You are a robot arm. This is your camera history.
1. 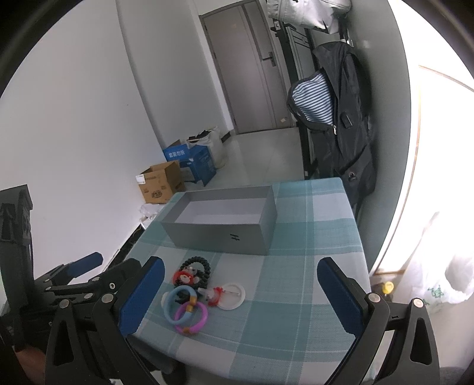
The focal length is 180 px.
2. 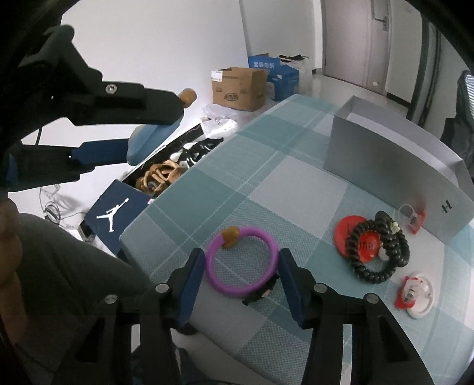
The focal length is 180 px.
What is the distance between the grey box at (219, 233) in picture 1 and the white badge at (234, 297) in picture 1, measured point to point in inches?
about 3.7 in
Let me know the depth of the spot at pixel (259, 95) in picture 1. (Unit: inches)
about 84.0 in
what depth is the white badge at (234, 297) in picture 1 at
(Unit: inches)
about 8.5 in
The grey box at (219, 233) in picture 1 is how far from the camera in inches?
about 10.4 in
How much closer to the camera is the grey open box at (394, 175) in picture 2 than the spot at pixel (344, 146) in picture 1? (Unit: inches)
10.4 in
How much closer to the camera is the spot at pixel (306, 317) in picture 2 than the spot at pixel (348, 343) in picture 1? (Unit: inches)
2.5 in
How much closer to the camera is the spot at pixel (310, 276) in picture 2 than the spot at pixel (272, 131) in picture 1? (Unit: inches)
88.6 in
